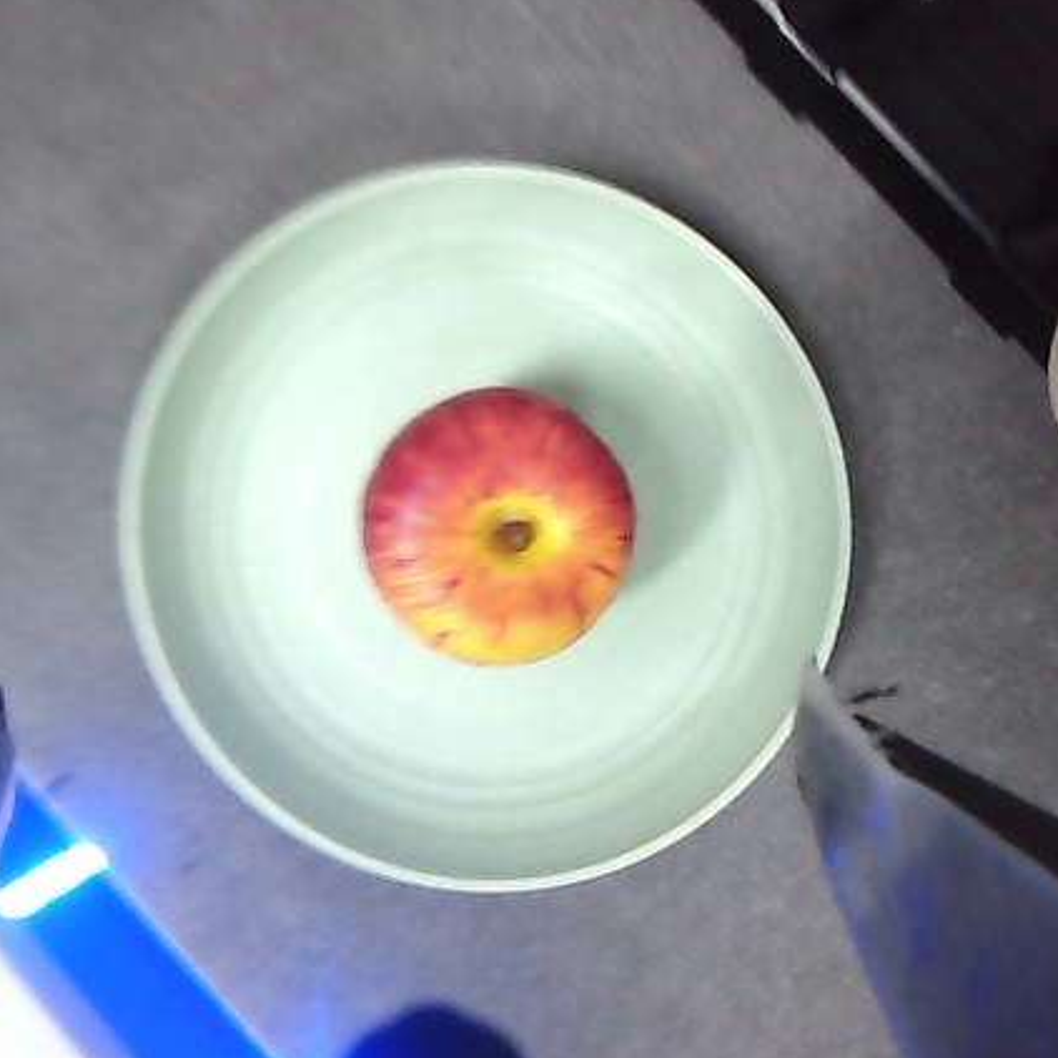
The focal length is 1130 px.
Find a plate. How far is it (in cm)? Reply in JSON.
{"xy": [274, 407], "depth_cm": 32.6}
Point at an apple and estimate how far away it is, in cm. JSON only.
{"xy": [497, 525], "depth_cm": 26.6}
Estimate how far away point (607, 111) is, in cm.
33.0
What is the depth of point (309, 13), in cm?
33.5
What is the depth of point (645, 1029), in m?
0.333
